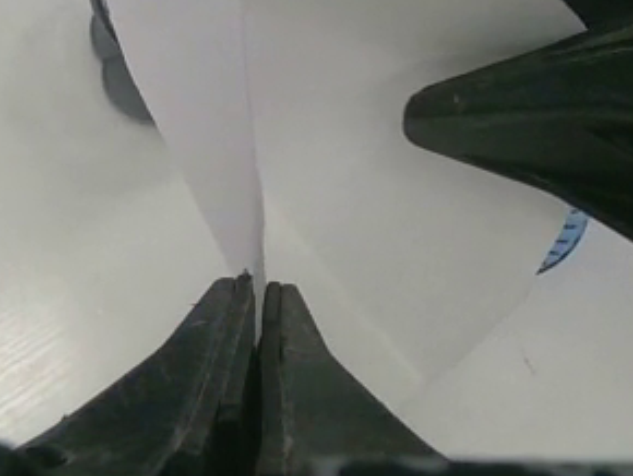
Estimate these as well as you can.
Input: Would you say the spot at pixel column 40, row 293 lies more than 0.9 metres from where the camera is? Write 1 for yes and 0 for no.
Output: 0
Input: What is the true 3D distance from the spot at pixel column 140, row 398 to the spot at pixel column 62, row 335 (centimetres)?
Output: 33.9 centimetres
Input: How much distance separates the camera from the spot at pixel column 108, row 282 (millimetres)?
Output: 422 millimetres
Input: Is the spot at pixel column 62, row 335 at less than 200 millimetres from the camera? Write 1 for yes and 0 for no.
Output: 0
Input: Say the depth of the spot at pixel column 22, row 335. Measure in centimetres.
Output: 40.5 centimetres
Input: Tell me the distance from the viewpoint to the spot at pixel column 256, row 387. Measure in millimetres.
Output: 109 millimetres
